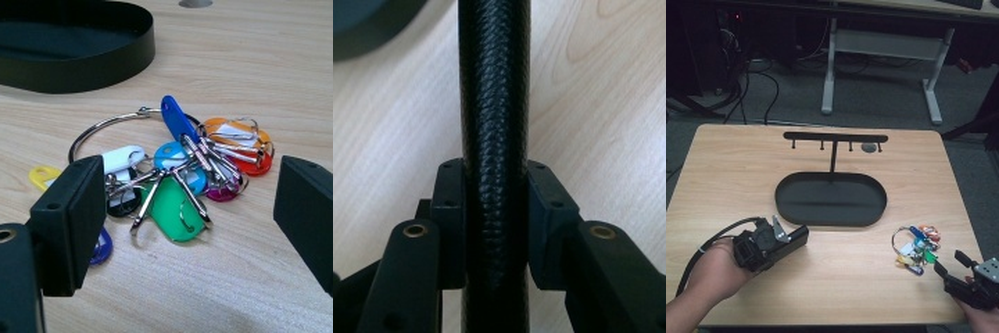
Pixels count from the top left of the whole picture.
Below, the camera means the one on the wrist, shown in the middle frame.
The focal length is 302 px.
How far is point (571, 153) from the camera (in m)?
0.167
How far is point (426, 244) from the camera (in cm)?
6.6
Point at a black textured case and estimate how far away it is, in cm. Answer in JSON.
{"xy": [494, 104], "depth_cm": 8.6}
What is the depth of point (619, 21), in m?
0.166
